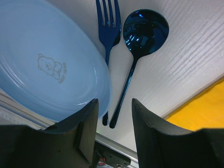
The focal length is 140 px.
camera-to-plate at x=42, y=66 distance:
20.4 cm
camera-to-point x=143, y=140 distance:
8.6 cm
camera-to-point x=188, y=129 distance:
19.9 cm
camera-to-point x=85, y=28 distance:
14.7 cm
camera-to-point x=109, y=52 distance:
15.6 cm
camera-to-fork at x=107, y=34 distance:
14.3 cm
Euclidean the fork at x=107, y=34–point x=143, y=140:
10.8 cm
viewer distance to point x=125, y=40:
12.9 cm
